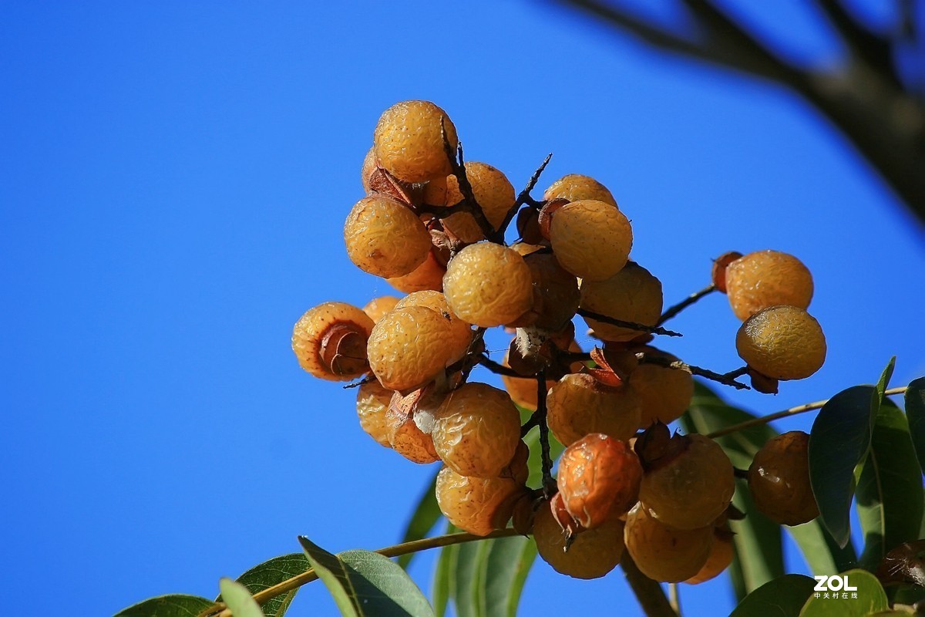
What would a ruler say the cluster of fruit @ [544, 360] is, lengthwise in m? End to end, the cluster of fruit @ [544, 360] spans about 0.116 m.
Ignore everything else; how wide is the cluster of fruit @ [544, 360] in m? Side to side, the width of the cluster of fruit @ [544, 360] is about 0.073 m.
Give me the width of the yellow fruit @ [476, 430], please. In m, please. The physical width of the yellow fruit @ [476, 430] comes out to 0.019 m.
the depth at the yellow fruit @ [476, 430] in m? Looking through the camera, the yellow fruit @ [476, 430] is about 0.296 m away.
